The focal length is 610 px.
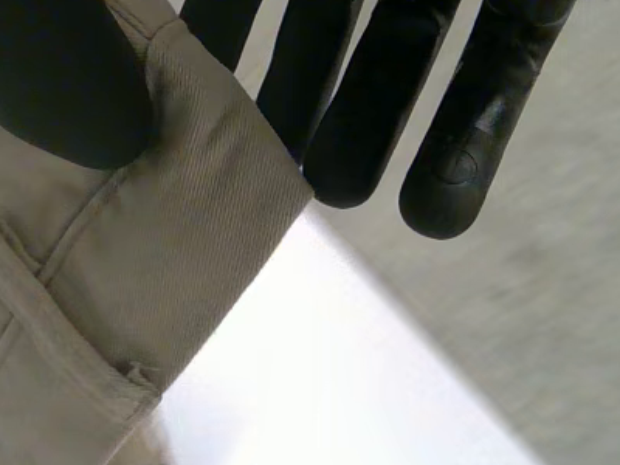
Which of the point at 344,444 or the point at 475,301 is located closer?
the point at 344,444

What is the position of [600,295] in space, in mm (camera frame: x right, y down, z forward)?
(317, 69, 700)

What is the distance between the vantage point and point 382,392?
2.099 ft

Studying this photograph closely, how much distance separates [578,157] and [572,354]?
223 mm

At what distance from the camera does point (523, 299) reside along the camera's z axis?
731 mm

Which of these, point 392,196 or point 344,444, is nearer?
point 344,444

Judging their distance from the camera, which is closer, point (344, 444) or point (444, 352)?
point (344, 444)

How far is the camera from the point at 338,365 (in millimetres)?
622

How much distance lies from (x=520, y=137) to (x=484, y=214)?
95 mm

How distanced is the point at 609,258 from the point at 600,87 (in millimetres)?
182

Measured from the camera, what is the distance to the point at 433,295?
768 millimetres

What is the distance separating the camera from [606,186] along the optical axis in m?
0.677

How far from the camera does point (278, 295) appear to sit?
0.642 m

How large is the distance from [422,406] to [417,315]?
0.137 meters

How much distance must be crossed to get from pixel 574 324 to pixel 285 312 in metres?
0.333

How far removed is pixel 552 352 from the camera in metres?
0.731

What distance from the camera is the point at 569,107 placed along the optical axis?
2.210 feet

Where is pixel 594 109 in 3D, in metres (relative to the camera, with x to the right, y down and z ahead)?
(0.297, -0.130, 0.666)

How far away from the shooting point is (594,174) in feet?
2.226

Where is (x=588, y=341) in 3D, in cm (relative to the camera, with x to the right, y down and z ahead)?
(31.0, 12.2, 71.5)
